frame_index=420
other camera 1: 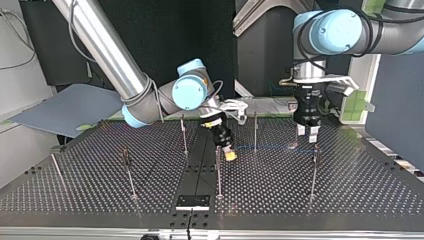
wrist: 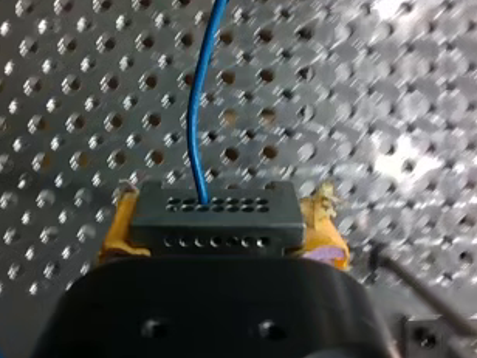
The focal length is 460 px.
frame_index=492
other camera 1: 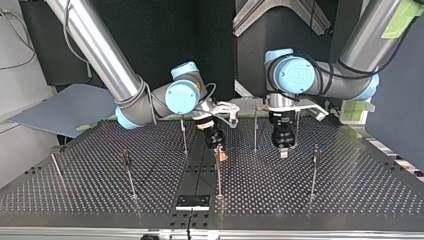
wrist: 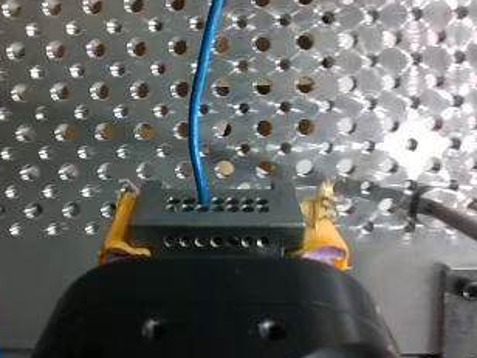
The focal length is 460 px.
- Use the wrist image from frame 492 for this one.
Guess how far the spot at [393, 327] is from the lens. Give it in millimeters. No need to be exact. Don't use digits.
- Two hundred forty-four millimetres
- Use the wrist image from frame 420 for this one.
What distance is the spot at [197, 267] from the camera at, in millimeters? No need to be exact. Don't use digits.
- Eighty-three millimetres
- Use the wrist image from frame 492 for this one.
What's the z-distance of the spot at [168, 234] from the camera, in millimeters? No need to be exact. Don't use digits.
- One hundred eleven millimetres
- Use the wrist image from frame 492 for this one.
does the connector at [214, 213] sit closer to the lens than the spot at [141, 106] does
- Yes
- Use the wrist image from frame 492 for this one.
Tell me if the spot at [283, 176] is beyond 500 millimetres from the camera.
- No
